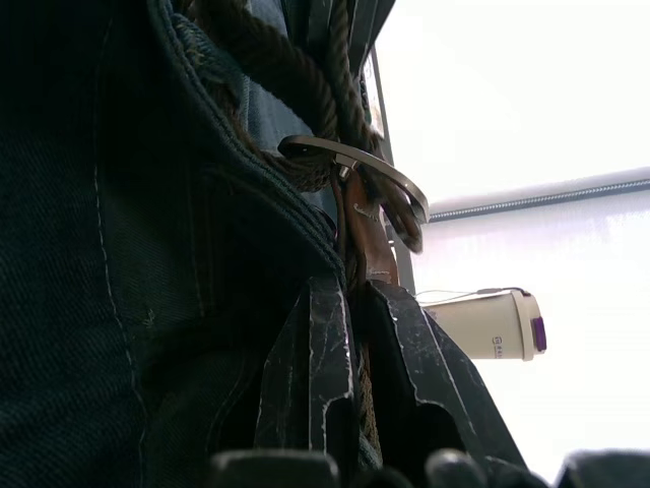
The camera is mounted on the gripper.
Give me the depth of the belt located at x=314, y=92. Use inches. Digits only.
4.0

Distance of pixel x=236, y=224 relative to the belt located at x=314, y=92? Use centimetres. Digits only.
4.0

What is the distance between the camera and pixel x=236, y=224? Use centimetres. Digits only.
10.3

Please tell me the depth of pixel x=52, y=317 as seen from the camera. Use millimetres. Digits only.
79

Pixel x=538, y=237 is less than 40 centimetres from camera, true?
No

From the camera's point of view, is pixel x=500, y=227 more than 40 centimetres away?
Yes

